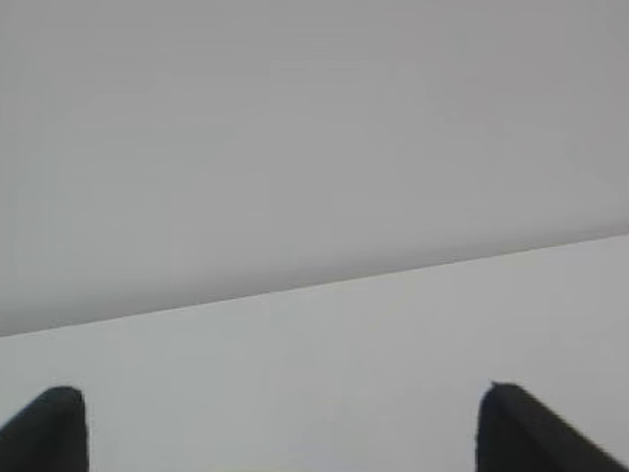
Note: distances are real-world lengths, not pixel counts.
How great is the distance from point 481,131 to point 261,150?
0.18 metres

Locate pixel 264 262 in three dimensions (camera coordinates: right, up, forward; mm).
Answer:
(-40, -22, 602)

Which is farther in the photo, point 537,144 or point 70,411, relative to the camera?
point 537,144

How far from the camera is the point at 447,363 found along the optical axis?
0.55m

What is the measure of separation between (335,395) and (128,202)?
0.640ft

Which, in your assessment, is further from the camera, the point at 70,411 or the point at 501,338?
the point at 501,338

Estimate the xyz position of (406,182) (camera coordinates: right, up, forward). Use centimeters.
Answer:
(7.2, 4.2, 60.3)

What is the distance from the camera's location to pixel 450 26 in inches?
20.78

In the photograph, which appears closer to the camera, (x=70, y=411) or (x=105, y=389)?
(x=70, y=411)

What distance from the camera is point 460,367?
54.3cm

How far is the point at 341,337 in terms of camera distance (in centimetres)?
55.9

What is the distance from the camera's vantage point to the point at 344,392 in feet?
1.68

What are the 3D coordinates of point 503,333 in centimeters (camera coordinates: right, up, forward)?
(14.1, -7.4, 58.0)

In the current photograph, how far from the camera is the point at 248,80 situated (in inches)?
19.67

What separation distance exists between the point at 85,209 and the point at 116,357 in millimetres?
105

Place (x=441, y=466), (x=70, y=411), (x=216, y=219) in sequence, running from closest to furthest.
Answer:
1. (x=70, y=411)
2. (x=441, y=466)
3. (x=216, y=219)

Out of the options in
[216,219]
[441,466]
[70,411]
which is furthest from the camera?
[216,219]

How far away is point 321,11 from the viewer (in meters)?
0.49

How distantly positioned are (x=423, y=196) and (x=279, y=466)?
10.21 inches

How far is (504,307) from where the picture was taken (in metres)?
0.61

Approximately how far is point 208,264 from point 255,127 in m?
0.12

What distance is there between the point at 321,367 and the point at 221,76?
0.688ft

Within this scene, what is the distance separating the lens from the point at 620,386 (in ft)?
1.79
